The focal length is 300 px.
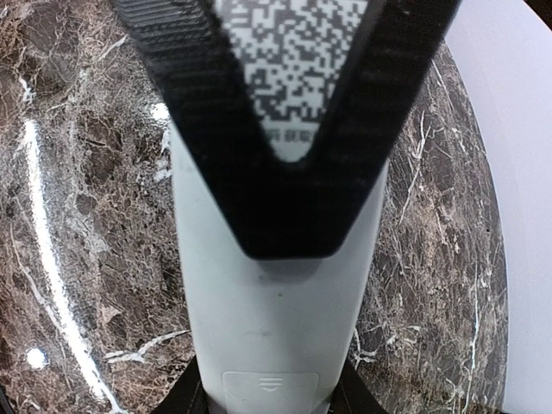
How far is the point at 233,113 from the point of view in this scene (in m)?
0.03

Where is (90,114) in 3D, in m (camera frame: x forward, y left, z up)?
(0.203, 0.144, 0.076)

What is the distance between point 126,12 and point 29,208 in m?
0.23

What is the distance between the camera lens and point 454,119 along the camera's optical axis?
1.260 feet

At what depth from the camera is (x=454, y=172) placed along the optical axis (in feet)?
1.19

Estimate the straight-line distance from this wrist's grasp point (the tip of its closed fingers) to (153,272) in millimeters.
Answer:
146

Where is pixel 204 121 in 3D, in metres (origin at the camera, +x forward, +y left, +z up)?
(0.033, 0.007, 0.010)

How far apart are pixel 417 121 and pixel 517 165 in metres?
0.25

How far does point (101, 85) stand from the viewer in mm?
208

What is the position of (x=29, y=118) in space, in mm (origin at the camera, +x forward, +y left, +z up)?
(182, 197, 74)

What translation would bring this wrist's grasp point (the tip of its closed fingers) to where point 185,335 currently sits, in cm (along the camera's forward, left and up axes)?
(11.9, 6.6, -4.9)

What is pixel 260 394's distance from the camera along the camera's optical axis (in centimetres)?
6.5

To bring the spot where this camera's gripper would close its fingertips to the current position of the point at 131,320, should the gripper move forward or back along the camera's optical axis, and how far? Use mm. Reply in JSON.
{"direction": "forward", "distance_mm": 105}

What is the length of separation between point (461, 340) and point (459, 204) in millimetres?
200

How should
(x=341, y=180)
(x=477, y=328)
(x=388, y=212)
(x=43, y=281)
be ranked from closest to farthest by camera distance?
(x=341, y=180) → (x=43, y=281) → (x=388, y=212) → (x=477, y=328)

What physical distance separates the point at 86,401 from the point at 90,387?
0.01 metres

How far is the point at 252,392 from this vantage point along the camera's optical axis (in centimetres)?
6.4

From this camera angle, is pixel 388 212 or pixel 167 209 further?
pixel 388 212

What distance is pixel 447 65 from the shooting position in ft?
1.33

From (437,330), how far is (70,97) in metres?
0.48

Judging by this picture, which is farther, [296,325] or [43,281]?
[43,281]

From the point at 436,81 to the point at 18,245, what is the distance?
550 mm

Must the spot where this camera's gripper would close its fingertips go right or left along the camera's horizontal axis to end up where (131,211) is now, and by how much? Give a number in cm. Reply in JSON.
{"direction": "left", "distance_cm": 10.4}

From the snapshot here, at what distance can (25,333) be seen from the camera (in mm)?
163

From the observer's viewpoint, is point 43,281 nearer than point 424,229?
Yes

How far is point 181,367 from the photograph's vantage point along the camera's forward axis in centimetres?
7.8

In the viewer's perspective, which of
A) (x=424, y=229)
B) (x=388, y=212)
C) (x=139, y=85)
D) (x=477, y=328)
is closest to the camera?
(x=139, y=85)
